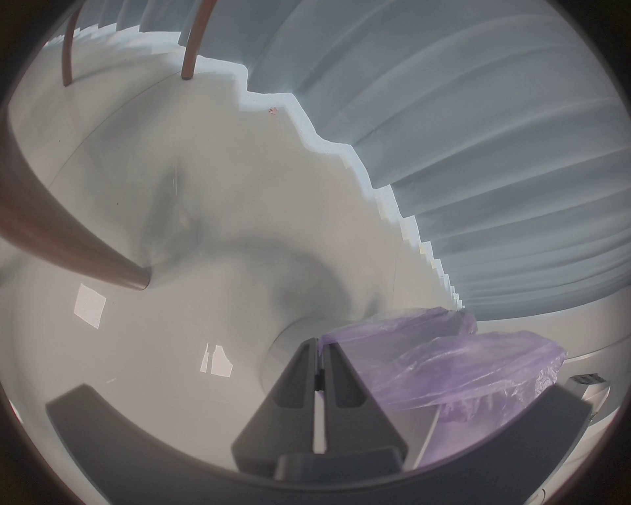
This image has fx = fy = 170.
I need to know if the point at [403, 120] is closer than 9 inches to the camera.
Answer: no
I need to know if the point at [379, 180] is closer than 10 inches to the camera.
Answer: no
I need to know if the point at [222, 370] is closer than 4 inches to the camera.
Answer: no
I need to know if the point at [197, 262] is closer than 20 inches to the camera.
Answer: yes
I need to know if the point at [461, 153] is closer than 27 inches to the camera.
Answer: yes
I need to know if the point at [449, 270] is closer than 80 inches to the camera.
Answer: yes
